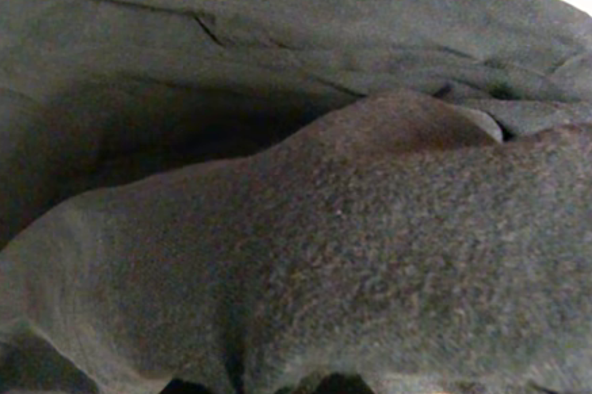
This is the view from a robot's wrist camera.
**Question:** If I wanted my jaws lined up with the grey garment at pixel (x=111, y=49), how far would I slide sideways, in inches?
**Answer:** 3.2 in to the left

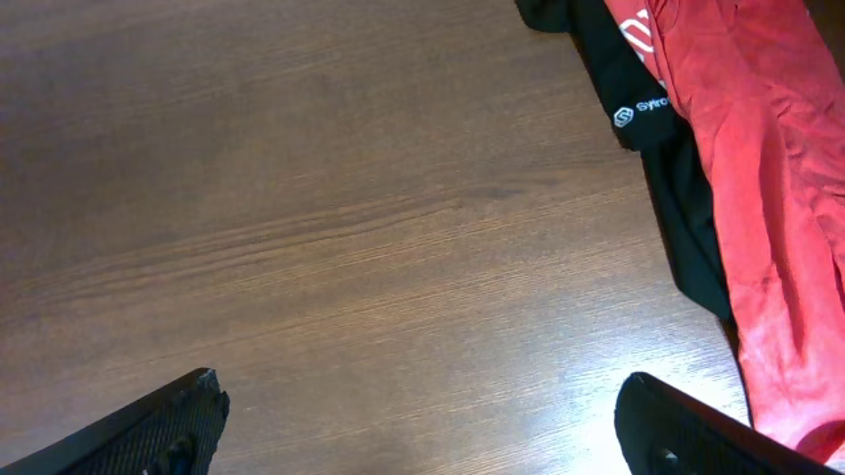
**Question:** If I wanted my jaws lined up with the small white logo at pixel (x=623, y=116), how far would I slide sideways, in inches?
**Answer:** 7.7 in to the right

